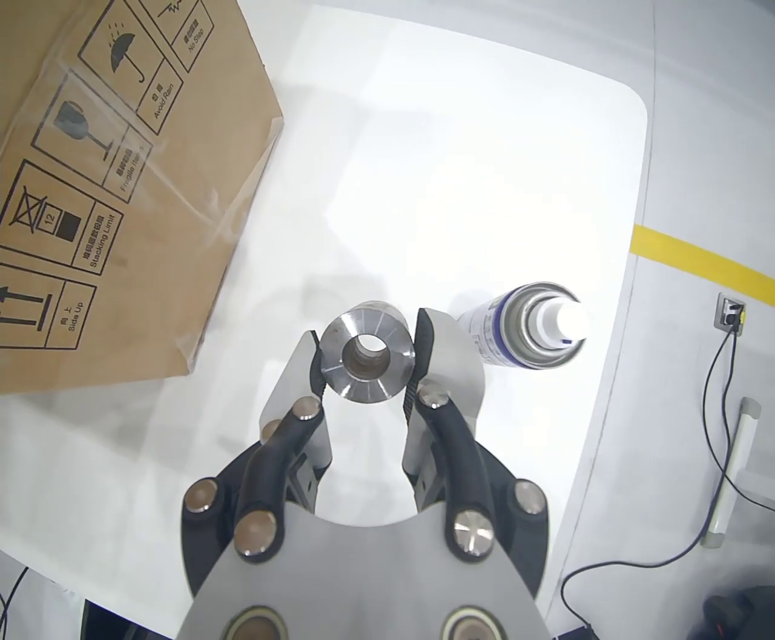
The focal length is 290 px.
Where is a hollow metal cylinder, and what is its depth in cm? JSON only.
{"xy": [364, 370], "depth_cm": 11.6}
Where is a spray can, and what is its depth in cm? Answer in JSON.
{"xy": [536, 325], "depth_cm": 13.2}
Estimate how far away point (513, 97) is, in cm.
24.3
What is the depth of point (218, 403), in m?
0.243
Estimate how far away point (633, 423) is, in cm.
79.3
